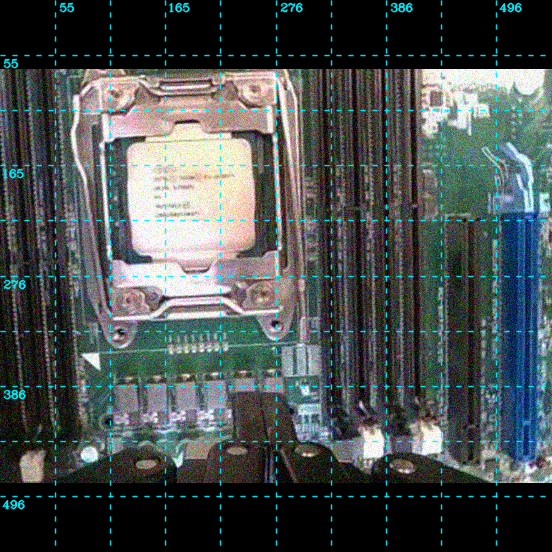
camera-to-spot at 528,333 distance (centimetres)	20.5
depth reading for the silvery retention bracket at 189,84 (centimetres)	18.3
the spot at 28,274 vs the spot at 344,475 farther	spot at 28,274
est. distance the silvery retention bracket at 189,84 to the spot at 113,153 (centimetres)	3.4
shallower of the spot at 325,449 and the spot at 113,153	spot at 325,449
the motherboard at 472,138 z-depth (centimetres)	20.4
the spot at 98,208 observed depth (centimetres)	18.4
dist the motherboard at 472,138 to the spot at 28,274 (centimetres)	16.4
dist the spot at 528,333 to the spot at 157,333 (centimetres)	13.0
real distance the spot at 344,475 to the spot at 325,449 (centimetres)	1.2
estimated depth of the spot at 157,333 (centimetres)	19.6
